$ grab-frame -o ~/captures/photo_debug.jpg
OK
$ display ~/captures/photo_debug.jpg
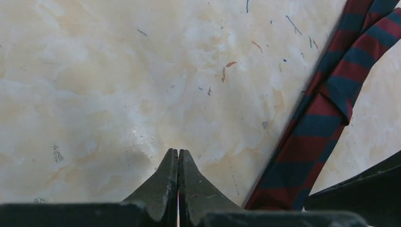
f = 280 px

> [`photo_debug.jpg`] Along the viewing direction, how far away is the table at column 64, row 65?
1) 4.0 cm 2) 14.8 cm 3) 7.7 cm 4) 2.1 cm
2
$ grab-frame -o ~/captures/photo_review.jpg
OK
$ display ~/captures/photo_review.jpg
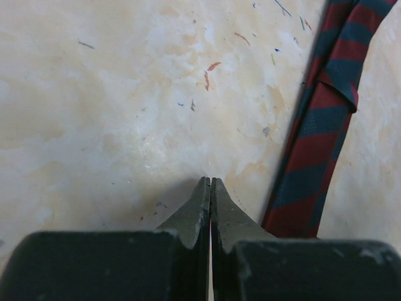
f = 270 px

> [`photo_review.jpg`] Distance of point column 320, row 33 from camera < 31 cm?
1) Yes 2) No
1
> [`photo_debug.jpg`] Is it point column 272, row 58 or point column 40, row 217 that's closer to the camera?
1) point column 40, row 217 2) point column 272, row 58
1
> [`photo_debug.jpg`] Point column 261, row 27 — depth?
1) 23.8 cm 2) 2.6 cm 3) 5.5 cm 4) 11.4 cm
1
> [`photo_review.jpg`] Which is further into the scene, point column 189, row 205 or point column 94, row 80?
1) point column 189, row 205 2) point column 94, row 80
2
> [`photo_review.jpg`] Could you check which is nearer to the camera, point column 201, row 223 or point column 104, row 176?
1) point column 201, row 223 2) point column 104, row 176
1
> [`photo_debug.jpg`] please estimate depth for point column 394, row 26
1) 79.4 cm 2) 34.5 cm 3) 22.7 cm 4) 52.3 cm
2
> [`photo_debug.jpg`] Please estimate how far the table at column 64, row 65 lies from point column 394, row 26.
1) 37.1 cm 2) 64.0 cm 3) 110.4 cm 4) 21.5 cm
1
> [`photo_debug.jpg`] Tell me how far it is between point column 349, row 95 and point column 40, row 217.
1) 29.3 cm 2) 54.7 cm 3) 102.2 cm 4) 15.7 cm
1
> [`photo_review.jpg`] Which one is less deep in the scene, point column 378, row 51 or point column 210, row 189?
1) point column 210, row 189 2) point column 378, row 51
1
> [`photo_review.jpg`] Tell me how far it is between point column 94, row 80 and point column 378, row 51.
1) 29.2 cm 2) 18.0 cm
1
